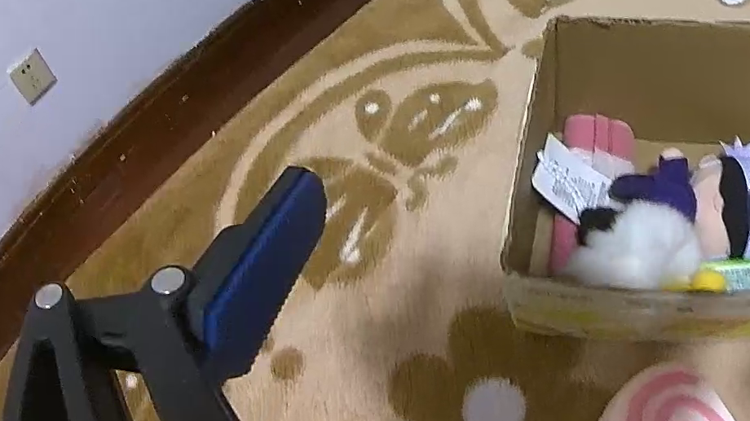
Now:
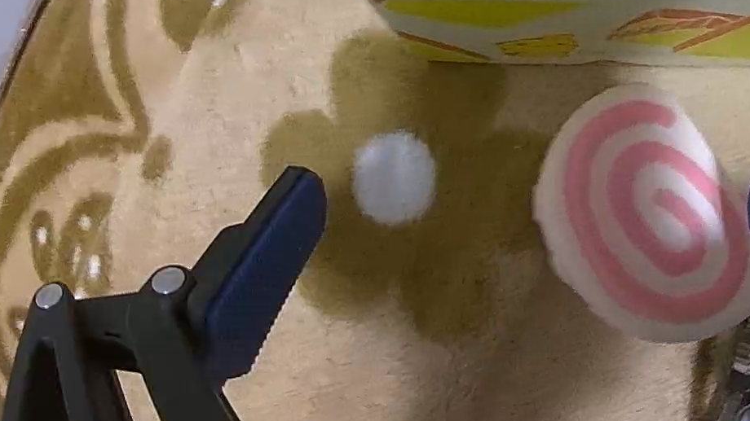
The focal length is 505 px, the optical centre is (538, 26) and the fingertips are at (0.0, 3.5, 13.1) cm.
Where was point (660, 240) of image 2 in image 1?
out of view
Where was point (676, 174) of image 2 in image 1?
[698, 414]
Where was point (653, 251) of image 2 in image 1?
out of view
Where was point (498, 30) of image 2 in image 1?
[587, 325]
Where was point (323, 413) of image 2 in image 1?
out of view
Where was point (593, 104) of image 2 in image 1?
[646, 373]
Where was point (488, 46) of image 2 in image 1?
[577, 331]
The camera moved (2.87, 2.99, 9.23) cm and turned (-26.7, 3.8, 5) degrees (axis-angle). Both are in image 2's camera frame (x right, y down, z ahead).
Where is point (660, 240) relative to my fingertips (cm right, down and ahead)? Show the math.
Match in image 1: out of view, so can't triangulate
Depth by eye ≈ 12.3 cm
Right of the camera ≈ 3.3 cm
Down from the camera ≈ 5.7 cm
From the fingertips = (right, down, depth) − fingertips = (3.3, 5.7, 12.3) − (0.0, 3.5, 13.1) = (3.3, 2.2, -0.8) cm
If I closed now, would that point be between the fingertips? no
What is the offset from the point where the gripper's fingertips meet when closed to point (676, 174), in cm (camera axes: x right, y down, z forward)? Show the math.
Match in image 1: (698, 414)
Lens distortion: too large to triangulate
Depth by eye ≈ 12.8 cm
Right of the camera ≈ 3.7 cm
Down from the camera ≈ 4.0 cm
From the fingertips = (right, down, depth) − fingertips = (3.7, 4.0, 12.8) − (0.0, 3.5, 13.1) = (3.7, 0.5, -0.3) cm
If I closed now, would that point be between the fingertips? maybe
